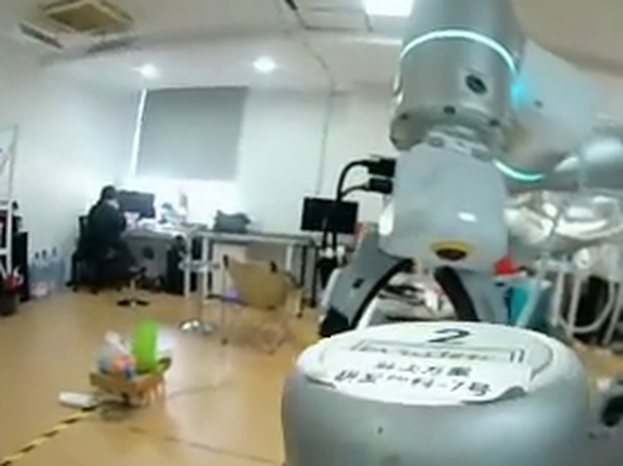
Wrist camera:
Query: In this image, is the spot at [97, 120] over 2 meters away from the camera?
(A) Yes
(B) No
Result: A
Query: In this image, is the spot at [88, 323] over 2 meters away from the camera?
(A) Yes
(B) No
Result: A
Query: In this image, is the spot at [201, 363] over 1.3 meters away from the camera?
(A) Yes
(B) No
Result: A
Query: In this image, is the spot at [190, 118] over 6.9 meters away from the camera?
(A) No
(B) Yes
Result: A
